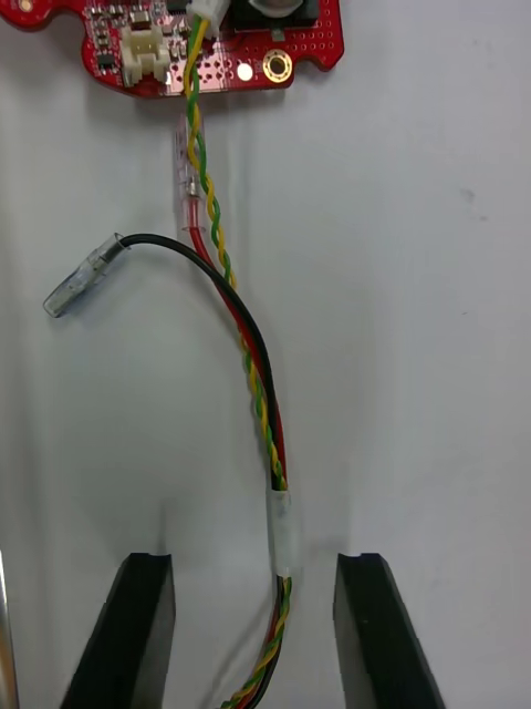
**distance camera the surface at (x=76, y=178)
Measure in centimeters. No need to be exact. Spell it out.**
nine centimetres

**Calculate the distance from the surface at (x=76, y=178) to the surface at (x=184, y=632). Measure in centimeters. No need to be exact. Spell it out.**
eleven centimetres

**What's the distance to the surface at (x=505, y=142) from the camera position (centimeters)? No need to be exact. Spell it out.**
ten centimetres

